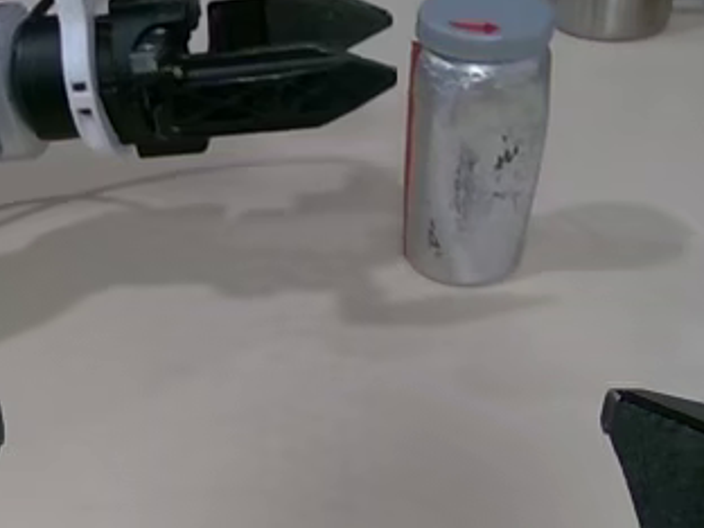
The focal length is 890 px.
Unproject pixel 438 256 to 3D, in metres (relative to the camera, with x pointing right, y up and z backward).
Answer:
(0.035, 0.003, -0.377)

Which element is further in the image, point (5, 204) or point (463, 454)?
point (5, 204)

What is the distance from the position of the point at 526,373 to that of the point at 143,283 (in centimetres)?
16.6

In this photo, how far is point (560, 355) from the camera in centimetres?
35.3

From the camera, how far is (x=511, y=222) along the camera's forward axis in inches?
14.68

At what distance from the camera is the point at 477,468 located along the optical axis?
1.003 ft

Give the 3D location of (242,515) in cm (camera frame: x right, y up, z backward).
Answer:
(-3.6, -8.3, -28.8)

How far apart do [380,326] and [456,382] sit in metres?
0.042

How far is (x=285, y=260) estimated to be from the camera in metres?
0.400

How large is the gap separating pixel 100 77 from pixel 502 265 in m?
0.179

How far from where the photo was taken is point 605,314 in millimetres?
372

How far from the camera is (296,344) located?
355 millimetres

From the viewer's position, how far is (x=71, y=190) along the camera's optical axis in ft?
1.459

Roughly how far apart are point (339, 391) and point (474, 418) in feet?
0.165

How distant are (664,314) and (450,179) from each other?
0.103 meters

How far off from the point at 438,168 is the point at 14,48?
0.163 metres

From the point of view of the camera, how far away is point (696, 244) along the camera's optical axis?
41.2 centimetres

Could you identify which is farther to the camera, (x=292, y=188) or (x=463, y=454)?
(x=292, y=188)

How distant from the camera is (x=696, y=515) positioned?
8.8 centimetres

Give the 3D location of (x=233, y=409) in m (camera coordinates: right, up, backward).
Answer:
(-0.044, -0.054, -0.327)
